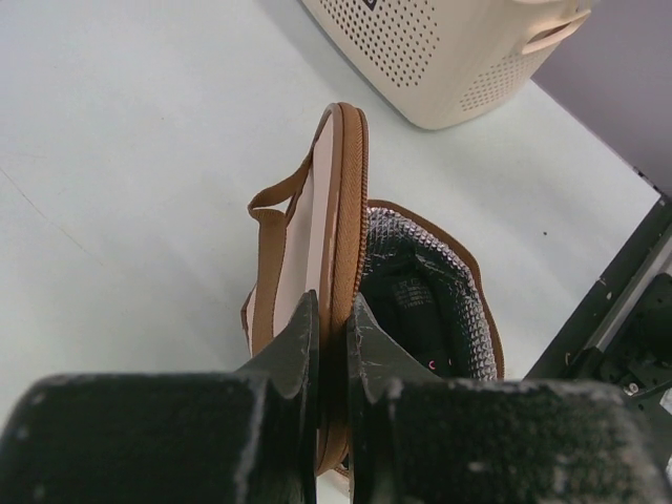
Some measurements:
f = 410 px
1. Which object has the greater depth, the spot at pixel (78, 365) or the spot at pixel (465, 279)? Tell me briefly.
The spot at pixel (78, 365) is the farther one.
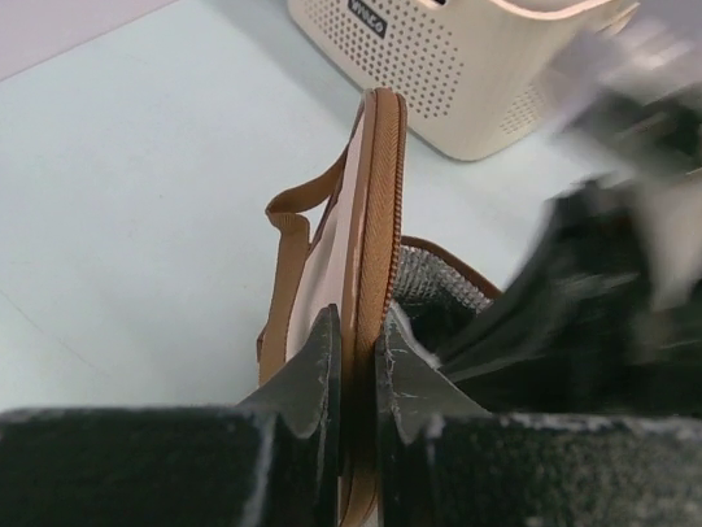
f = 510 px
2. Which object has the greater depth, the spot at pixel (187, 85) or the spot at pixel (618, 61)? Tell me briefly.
The spot at pixel (187, 85) is the farther one.
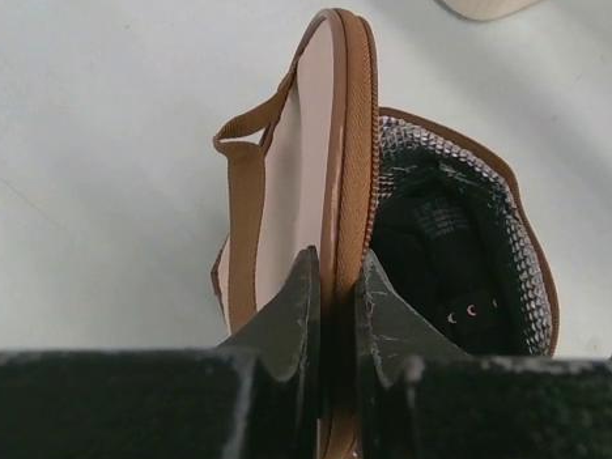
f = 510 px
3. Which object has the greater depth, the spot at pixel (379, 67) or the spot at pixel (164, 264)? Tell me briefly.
The spot at pixel (379, 67) is the farther one.
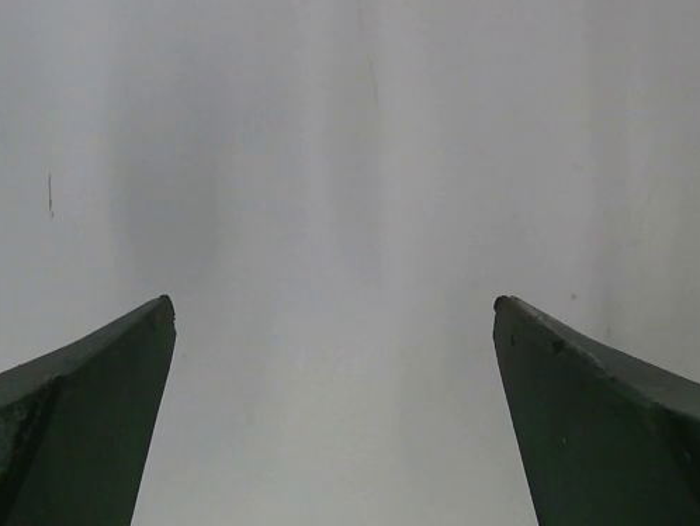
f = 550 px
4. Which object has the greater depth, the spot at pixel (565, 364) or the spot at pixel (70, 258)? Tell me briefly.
The spot at pixel (70, 258) is the farther one.
